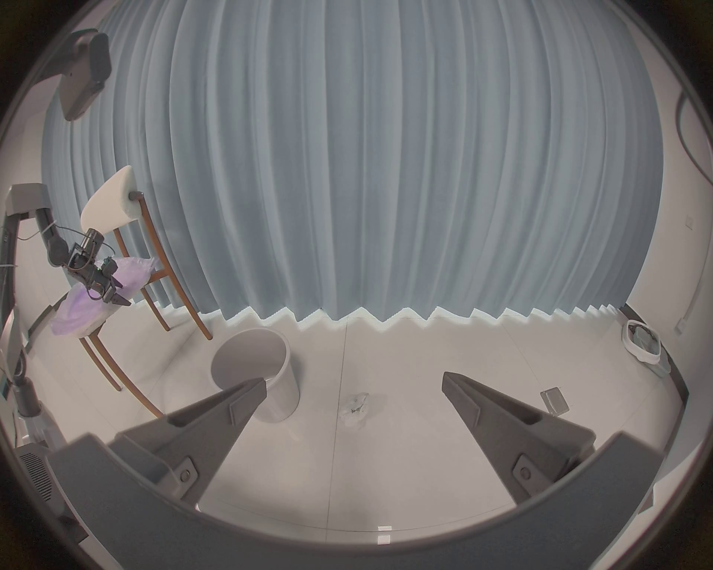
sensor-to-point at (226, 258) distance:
76.2 cm
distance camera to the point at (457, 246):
65.7 cm
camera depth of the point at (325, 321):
85.2 cm
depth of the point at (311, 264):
76.2 cm
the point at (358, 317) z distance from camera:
86.6 cm
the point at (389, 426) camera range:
47.0 cm
